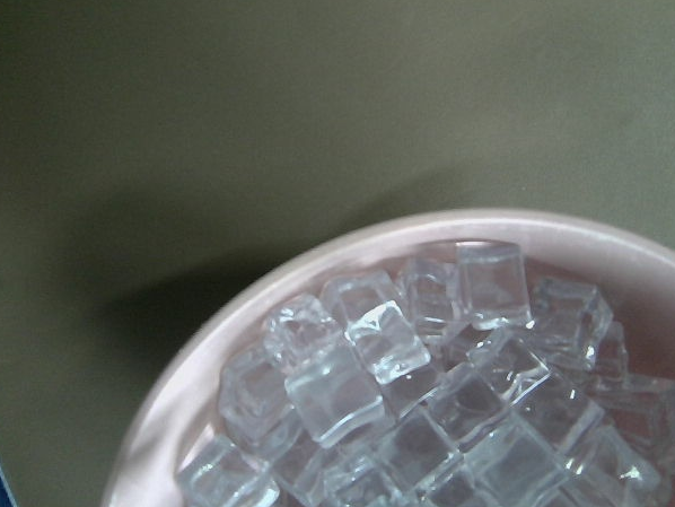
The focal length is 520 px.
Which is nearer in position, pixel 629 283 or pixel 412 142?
pixel 629 283

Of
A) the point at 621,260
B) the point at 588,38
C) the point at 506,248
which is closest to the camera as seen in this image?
the point at 621,260

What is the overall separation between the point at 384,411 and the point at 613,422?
3.07 inches

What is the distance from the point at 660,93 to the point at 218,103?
0.188 meters

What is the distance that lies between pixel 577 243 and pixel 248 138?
14.0cm

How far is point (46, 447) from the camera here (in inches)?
9.25

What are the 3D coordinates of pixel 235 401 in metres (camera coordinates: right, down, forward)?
(-0.034, 0.050, 0.177)

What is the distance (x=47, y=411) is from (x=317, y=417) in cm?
13.9

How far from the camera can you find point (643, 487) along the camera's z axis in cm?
17.1

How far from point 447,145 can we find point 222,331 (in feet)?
0.409

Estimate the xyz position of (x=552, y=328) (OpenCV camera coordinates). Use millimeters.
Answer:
(71, 25, 172)

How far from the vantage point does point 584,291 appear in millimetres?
171

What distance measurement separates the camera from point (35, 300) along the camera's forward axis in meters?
0.230

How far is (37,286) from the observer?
0.751ft

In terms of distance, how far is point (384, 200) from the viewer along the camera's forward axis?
0.734ft

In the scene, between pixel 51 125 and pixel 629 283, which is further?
pixel 51 125

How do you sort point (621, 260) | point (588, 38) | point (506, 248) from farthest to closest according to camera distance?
point (588, 38), point (506, 248), point (621, 260)

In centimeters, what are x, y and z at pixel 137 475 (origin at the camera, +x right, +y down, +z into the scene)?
(-5.5, 6.1, 14.5)

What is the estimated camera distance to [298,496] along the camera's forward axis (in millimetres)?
177

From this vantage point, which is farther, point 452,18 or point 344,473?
point 452,18

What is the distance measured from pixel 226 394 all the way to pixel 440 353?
2.88 inches

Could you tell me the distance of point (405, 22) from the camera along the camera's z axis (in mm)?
217

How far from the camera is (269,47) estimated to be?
21.9cm
